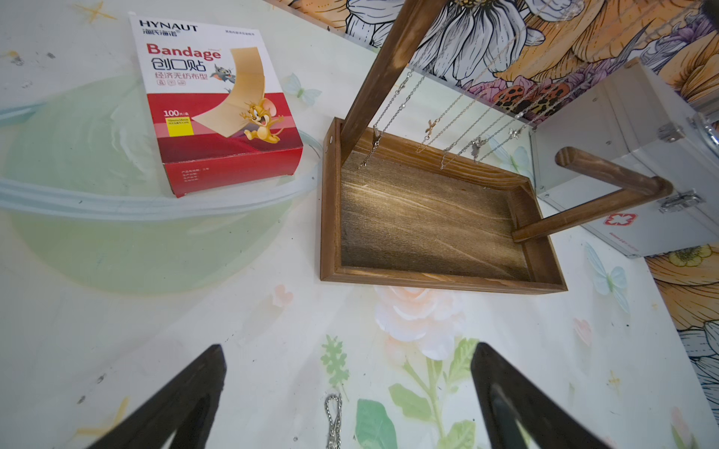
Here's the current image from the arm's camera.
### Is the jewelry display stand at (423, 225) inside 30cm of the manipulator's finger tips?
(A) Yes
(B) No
(A)

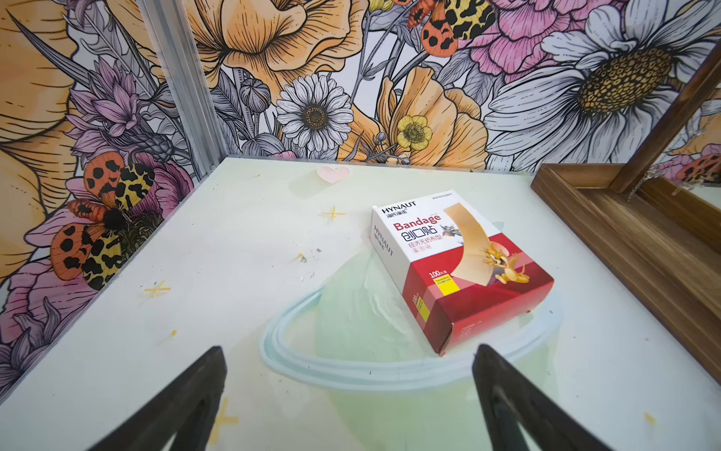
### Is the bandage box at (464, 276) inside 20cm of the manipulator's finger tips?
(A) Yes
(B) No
(A)

